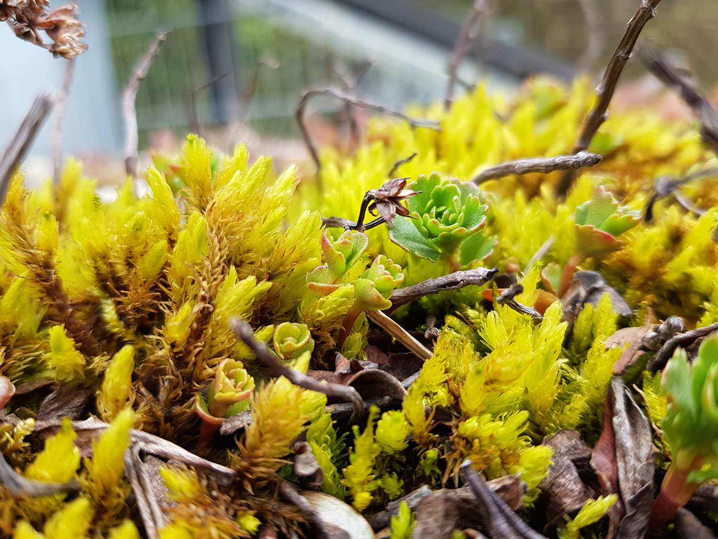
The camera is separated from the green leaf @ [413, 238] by 4.1 in.
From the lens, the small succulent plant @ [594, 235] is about 4.1 in away.
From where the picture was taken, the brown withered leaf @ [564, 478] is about 3.5 in away.
